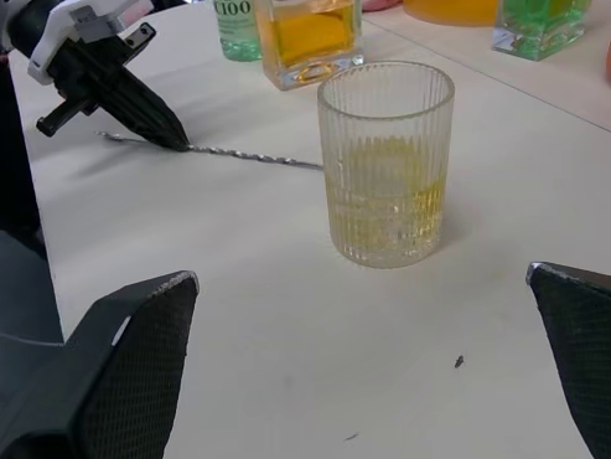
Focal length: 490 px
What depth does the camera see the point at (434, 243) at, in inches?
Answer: 11.0 inches
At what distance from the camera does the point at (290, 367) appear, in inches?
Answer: 9.1 inches
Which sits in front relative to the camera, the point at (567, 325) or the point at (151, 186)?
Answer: the point at (567, 325)
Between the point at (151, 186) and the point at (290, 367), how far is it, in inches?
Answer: 7.7 inches
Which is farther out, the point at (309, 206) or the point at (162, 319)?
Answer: the point at (309, 206)
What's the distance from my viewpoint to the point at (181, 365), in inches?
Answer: 3.8 inches
